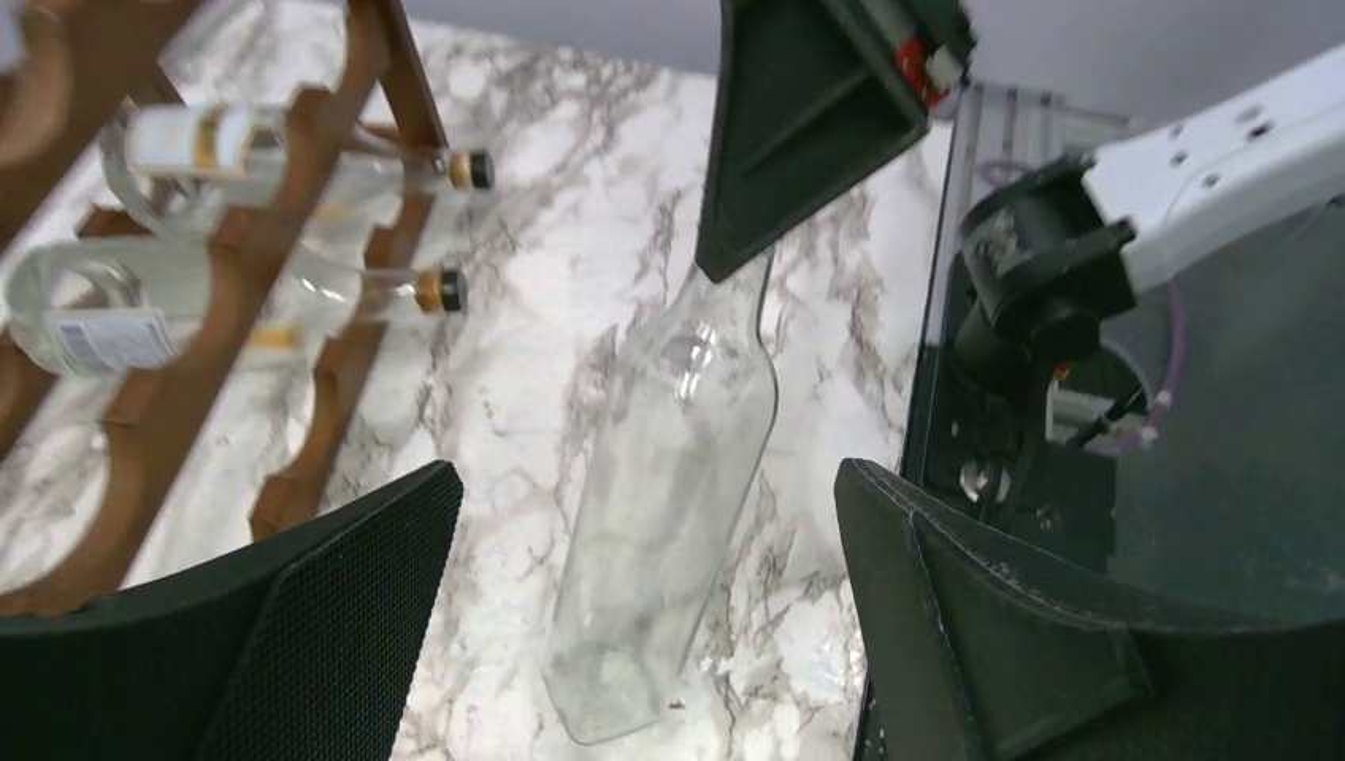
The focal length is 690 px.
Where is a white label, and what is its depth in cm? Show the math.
Pixel: (114, 340)
Opposite edges: (59, 342), (170, 339)
Apparent span = sqrt((170 - 59)**2 + (342 - 339)**2) = 111 px
Actual span ~ 6.5 cm
Depth = focal length * actual span / apparent span = 690 * 6.5 / 111 = 40.4 cm
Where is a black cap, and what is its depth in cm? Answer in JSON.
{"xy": [451, 276], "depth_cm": 43.0}
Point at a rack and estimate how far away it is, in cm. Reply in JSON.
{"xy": [95, 40], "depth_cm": 24.1}
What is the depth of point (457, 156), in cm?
48.6
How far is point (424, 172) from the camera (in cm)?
50.4
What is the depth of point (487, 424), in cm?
44.3
